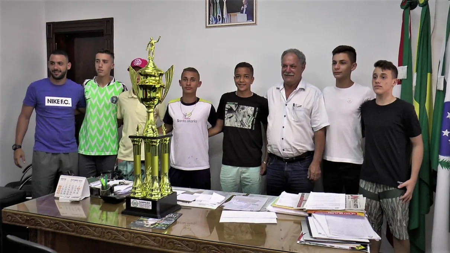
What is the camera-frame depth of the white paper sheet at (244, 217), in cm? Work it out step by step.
Edge pixels: (220, 216), (277, 217)
Actual span across the line of sight ≈ 28.1 cm
Span in the image = √((277 - 220)² + (217 - 216)²) = 57 px
Focal length ≈ 320 px
Depth = focal length × actual span / span in the image = 320 × 28.1 / 57 = 157.8 cm
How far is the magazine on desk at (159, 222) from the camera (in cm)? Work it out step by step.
Edge pixels: (130, 224), (177, 218)
Actual span across the line of sight ≈ 22.7 cm
Span in the image = √((177 - 130)² + (224 - 218)²) = 47 px
Depth = focal length × actual span / span in the image = 320 × 22.7 / 47 = 154.6 cm
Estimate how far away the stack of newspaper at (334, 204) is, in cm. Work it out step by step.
Edge pixels: (297, 202), (365, 205)
Actual span across the line of sight ≈ 35.5 cm
Span in the image = √((365 - 297)² + (205 - 202)²) = 68 px
Depth = focal length × actual span / span in the image = 320 × 35.5 / 68 = 167.1 cm
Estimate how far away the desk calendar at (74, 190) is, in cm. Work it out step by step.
Edge pixels: (55, 192), (90, 192)
Actual span across the line of sight ≈ 20.7 cm
Span in the image = 90 - 55 = 35 px
Depth = focal length × actual span / span in the image = 320 × 20.7 / 35 = 189.3 cm
